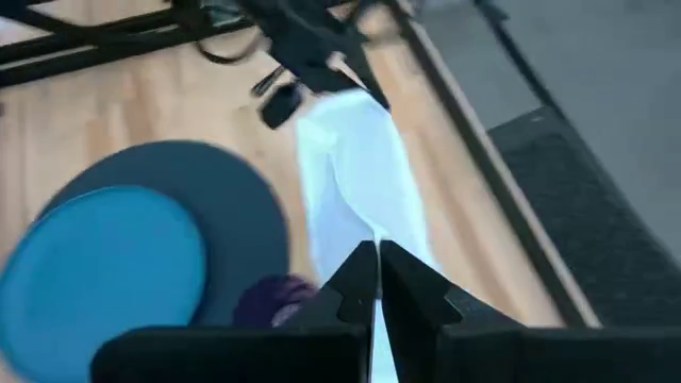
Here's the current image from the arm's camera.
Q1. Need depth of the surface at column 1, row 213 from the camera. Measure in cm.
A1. 50.0 centimetres.

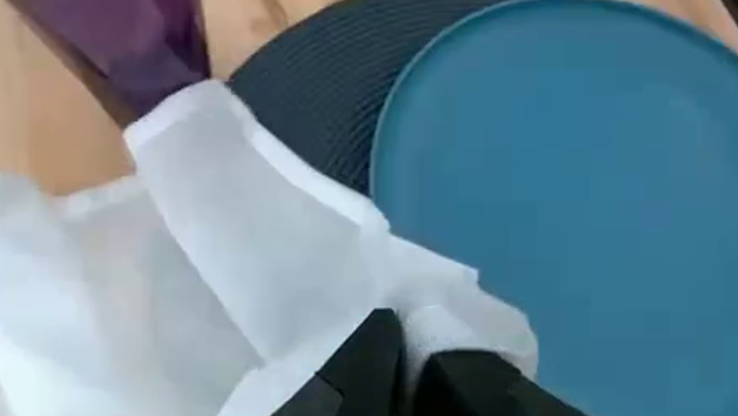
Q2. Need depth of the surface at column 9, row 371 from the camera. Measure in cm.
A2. 23.8 centimetres.

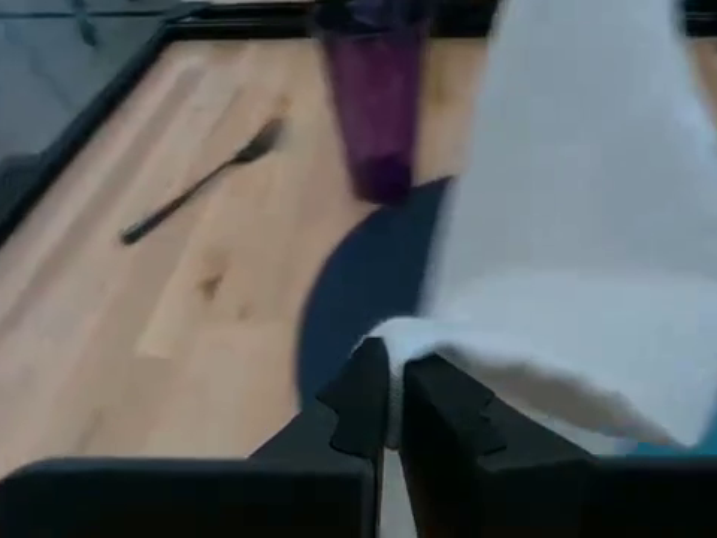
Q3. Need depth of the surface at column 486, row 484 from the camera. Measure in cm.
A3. 5.2 centimetres.

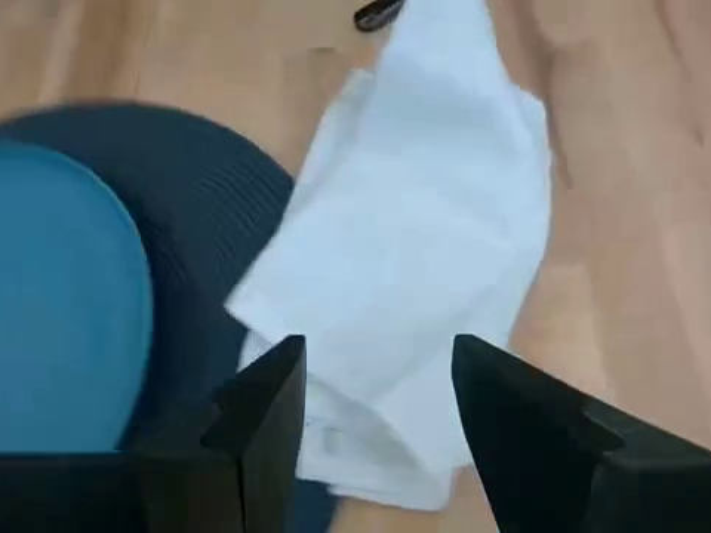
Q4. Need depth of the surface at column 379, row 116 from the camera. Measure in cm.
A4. 26.4 centimetres.

